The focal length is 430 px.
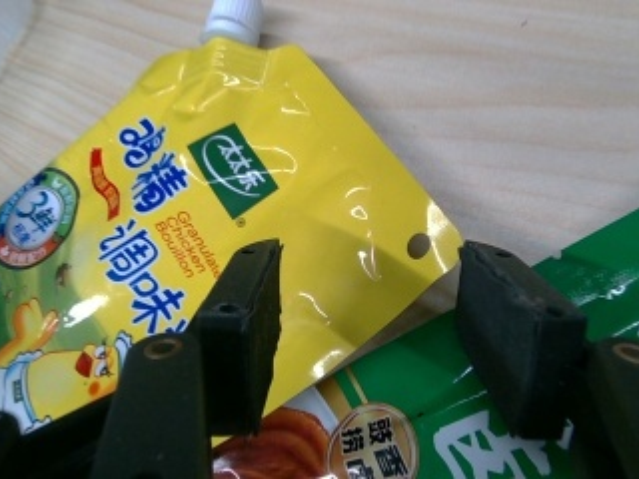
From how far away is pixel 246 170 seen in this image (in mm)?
147

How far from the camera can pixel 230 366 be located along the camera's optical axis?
71 millimetres

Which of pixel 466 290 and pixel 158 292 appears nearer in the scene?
pixel 466 290

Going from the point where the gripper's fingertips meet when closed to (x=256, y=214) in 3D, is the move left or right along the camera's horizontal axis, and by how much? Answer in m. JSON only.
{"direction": "left", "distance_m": 0.031}

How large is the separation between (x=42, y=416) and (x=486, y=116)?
0.172 metres

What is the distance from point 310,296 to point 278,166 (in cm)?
4.7

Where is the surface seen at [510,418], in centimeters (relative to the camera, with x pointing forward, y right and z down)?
(7.6, 3.4, 3.2)

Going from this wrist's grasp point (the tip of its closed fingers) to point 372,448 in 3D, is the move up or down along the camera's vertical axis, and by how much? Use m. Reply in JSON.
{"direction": "down", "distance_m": 0.046}

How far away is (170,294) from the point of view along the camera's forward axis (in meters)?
0.142

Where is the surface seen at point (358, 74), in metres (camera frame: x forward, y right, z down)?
(0.157, 0.014, -0.060)

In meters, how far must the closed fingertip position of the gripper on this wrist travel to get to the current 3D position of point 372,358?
0.029

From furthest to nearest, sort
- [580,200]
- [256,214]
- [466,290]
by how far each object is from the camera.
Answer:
[256,214] > [580,200] > [466,290]

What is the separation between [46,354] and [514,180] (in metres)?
0.161

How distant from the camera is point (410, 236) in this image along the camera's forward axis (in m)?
0.124

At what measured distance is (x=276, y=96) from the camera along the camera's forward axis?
0.507 ft

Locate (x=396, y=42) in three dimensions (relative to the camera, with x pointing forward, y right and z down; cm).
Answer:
(15.5, 2.8, -7.1)

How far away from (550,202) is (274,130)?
9.0 cm

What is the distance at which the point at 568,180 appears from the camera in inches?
4.77

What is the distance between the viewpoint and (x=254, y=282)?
0.264 feet

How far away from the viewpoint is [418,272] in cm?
12.1

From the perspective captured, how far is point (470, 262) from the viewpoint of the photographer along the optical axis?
0.090 m

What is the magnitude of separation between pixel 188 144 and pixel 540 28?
4.85 inches

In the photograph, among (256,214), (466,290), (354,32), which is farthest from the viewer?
(354,32)

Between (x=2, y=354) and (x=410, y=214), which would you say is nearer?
(x=410, y=214)

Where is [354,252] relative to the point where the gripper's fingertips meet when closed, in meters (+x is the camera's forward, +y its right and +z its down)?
(0.015, -0.001, -0.005)

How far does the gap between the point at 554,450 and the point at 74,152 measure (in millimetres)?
190

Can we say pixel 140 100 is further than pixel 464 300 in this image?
Yes
